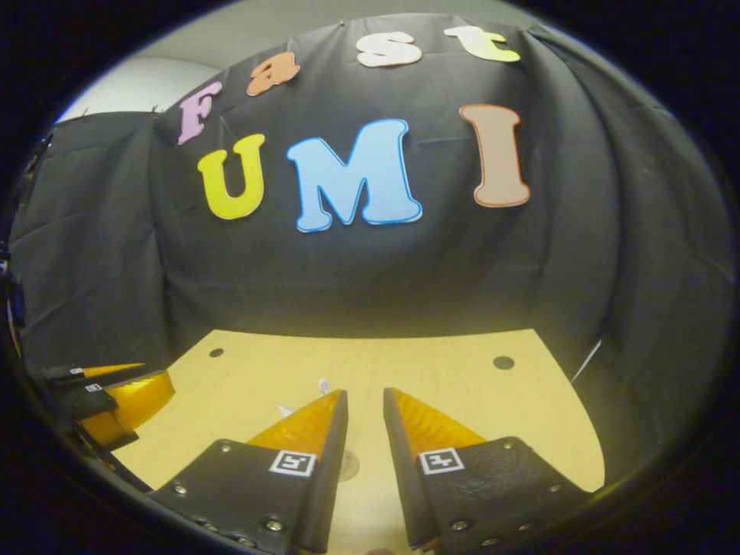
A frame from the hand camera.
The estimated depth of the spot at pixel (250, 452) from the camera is 6 cm.
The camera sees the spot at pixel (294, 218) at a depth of 64 cm.
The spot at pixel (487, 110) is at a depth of 43 cm.
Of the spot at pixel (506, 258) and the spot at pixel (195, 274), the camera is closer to the spot at pixel (506, 258).
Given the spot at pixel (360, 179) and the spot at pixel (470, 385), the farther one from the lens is the spot at pixel (360, 179).
